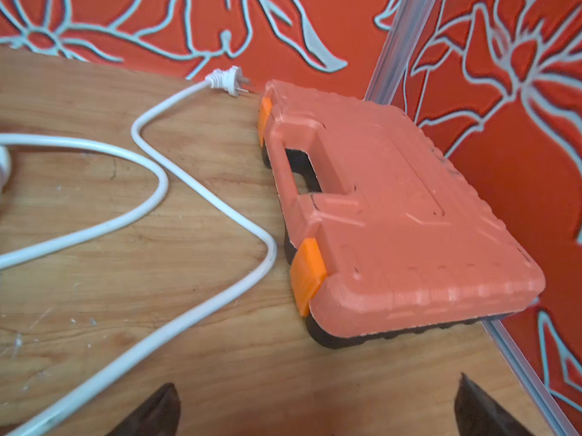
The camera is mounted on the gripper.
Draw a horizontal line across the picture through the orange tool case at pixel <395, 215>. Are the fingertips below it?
Yes.
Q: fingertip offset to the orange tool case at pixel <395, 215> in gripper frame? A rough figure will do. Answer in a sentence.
It's 0.05 meters to the right, 0.01 meters up and 0.13 meters forward.
